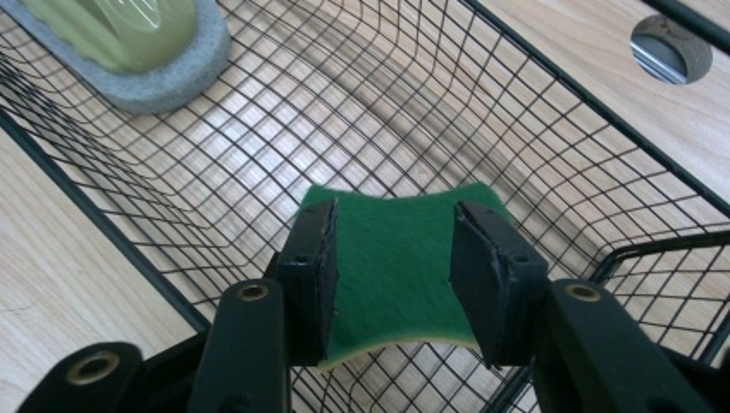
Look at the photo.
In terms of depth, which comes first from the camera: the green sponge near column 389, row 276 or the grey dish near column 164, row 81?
green sponge
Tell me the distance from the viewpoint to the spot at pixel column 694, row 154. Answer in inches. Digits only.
8.3
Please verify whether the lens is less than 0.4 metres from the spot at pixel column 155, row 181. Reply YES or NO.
YES
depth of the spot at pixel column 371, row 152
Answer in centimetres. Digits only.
20.4
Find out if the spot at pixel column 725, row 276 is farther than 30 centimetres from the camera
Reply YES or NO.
NO
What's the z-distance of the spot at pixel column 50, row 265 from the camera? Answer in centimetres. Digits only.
18.5
